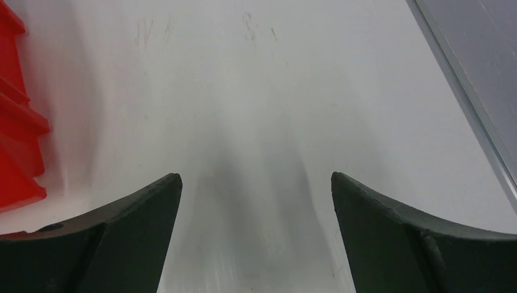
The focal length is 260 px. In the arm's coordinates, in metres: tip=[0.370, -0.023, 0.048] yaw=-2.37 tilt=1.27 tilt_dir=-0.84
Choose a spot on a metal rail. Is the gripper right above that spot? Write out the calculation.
Metal rail: at (469, 103)
Where the gripper would land: (248, 191)
Gap right in the picture: about 0.226 m
Gap up in the picture: about 0.099 m
Picture right, in the arm's axes = (cos(yaw), sin(yaw)) = (cos(-2.37), sin(-2.37)) = (-0.717, -0.697)
Picture up, in the arm's axes = (-sin(yaw), cos(yaw)) = (0.697, -0.717)
Move = gap right * picture right + gap up * picture up = 0.226 * (-0.717, -0.697) + 0.099 * (0.697, -0.717) = (-0.093, -0.229) m
Goal = tip + move = (0.370, -0.023) + (-0.093, -0.229) = (0.277, -0.252) m
Length of the move = sqrt((-0.093)^2 + (-0.229)^2) = 0.247 m
Lined up (within 0.02 m)? 0.247 >= 0.02, so no
